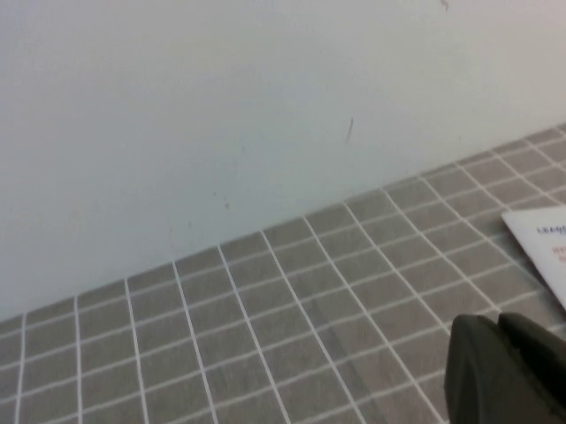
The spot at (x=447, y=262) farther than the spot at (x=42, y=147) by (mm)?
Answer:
94 millimeters.
